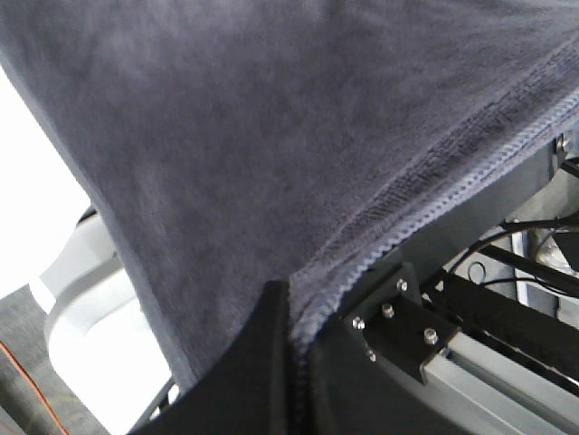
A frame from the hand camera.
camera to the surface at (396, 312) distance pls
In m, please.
0.356 m
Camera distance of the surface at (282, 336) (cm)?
8.9 cm
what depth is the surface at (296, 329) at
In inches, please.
3.5 in
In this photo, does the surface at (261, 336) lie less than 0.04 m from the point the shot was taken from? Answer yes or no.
no
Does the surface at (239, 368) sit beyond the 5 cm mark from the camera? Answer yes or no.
yes
